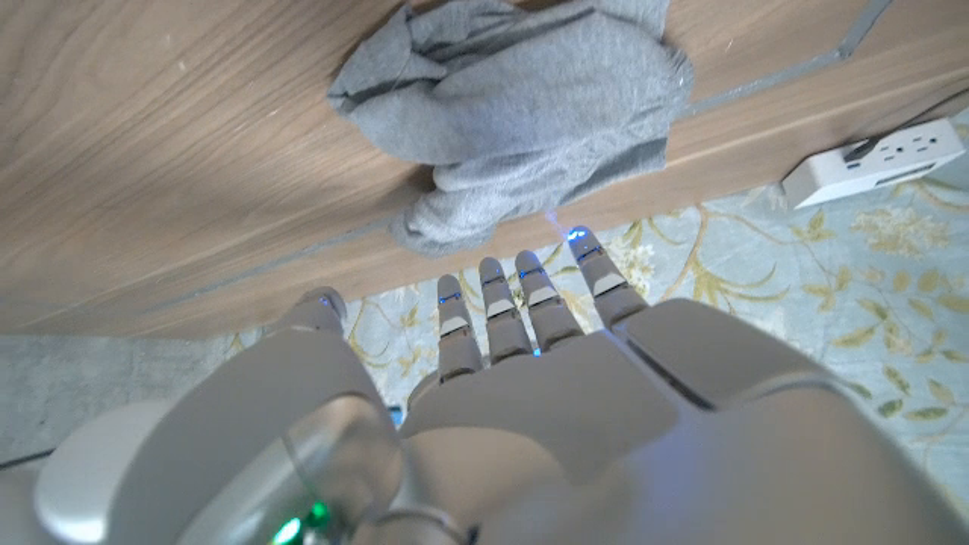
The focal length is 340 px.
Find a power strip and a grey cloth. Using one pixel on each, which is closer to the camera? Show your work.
Power strip: at (812, 180), depth ~ 45.0 cm
Grey cloth: at (517, 97), depth ~ 24.3 cm
Compare the depths: 24.3 < 45.0
Answer: grey cloth
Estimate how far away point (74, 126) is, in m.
0.238
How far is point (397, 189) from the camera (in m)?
0.376
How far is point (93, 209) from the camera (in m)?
0.328
